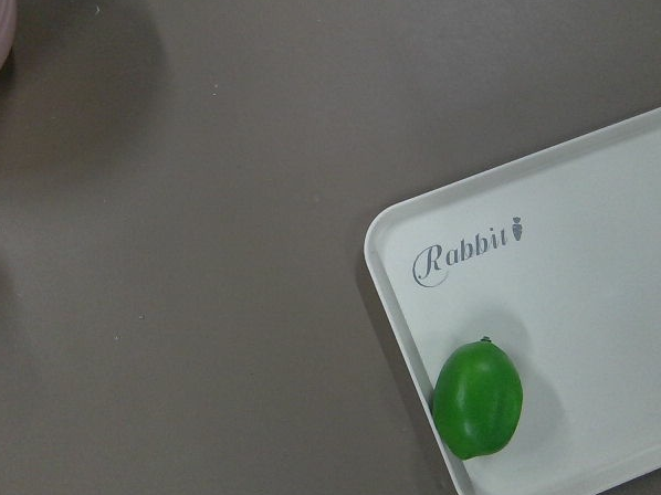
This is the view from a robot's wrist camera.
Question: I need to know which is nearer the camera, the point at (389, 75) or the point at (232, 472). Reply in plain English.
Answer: Of the two, the point at (389, 75) and the point at (232, 472), the one nearest the camera is the point at (232, 472).

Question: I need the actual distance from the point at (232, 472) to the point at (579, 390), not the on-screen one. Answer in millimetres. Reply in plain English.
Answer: The direct distance between the point at (232, 472) and the point at (579, 390) works out to 236 mm.

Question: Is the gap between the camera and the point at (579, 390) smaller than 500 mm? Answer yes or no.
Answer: yes

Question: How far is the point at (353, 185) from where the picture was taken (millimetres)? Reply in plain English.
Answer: Seen from the camera, the point at (353, 185) lies at a depth of 374 mm.

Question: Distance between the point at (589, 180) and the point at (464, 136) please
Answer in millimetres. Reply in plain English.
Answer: The segment joining the point at (589, 180) and the point at (464, 136) has a length of 95 mm.

